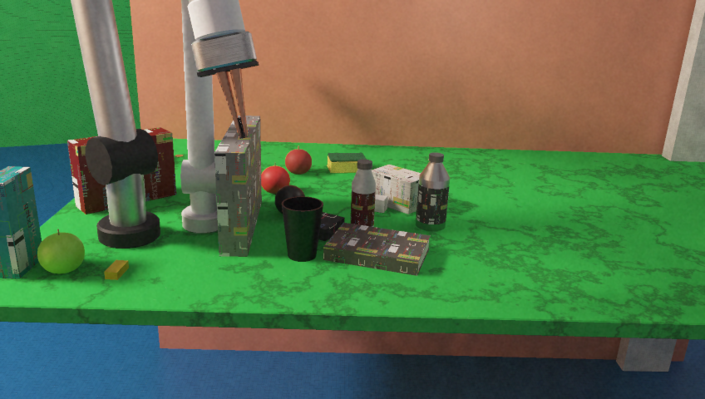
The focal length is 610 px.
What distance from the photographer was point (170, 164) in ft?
4.539

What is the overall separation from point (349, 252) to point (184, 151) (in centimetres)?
82.5

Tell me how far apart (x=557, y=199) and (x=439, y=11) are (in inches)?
25.39

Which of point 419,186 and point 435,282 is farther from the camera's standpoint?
point 419,186

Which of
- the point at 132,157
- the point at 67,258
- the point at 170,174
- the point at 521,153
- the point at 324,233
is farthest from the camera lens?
the point at 521,153

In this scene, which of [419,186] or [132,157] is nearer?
[132,157]

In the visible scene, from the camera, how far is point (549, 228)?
131.3 centimetres

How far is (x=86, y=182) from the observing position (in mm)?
1269

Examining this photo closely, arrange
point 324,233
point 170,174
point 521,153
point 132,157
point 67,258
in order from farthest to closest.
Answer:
point 521,153 > point 170,174 > point 324,233 > point 132,157 > point 67,258

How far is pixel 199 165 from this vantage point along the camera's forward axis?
1187 mm

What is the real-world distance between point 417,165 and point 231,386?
0.927 meters

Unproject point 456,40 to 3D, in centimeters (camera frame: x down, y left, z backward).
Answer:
(-46.1, -30.2, -177.6)

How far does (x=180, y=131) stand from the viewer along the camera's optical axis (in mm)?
1863

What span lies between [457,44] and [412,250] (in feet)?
2.883

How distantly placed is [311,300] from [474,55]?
1077 mm

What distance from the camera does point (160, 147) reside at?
1.356m

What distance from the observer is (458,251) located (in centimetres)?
118.7

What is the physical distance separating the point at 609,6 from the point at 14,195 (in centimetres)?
158.2

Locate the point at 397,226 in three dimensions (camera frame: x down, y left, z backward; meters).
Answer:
(0.057, -0.095, -1.291)

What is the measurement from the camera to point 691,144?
1.822 metres

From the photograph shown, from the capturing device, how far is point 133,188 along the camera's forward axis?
44.62 inches

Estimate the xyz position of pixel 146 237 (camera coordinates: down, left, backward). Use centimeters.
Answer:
(7.1, 38.7, -115.4)
